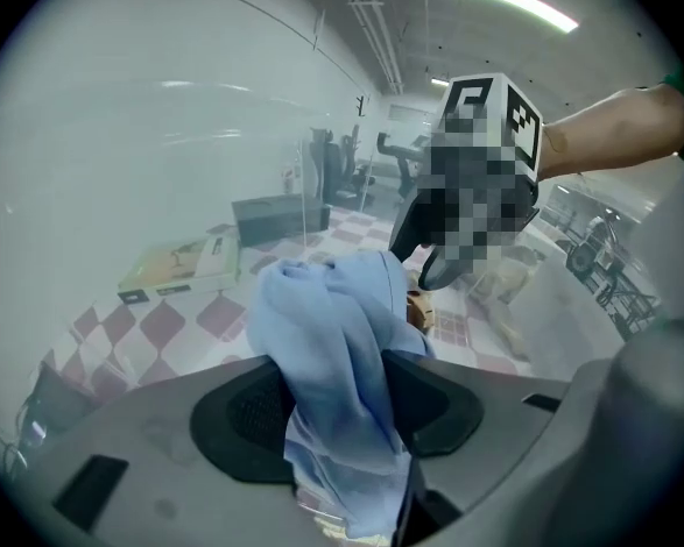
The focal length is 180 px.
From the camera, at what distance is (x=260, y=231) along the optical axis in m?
0.387

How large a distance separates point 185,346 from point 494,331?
52.6 cm

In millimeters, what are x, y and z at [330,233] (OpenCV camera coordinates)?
(-33, -115, 494)

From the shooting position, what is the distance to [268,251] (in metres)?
0.383

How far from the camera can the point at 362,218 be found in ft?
2.034

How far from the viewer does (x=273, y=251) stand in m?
0.385

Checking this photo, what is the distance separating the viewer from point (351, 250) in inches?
16.91

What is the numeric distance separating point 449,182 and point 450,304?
10.47 inches

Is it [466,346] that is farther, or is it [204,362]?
[466,346]

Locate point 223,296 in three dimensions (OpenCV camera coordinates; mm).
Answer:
(-204, 41, 268)

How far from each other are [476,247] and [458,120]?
11.5 centimetres

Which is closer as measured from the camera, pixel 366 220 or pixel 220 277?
pixel 220 277

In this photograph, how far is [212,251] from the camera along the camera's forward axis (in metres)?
0.309

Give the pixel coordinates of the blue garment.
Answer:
[336,331]

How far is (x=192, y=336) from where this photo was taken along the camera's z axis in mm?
204

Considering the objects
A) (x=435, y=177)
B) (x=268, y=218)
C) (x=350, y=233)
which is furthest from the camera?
(x=350, y=233)

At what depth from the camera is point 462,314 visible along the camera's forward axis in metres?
0.309

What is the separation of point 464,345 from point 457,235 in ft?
0.736
